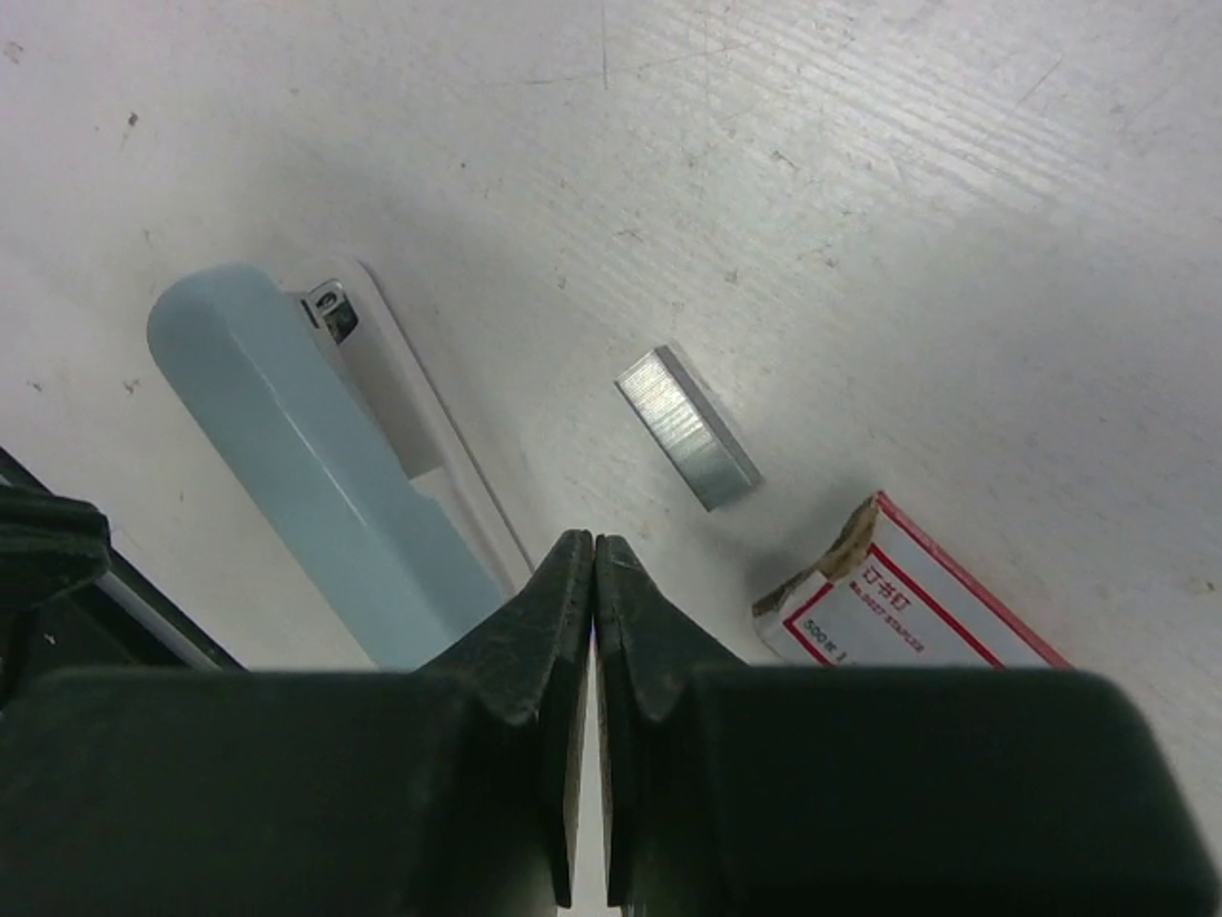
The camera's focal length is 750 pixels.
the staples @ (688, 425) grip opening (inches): 0.6
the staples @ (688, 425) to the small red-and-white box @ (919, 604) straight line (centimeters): 5.9
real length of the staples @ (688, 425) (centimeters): 3.7
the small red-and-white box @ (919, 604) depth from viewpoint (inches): 5.8
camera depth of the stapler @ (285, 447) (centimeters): 15.6
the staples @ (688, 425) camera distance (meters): 0.163
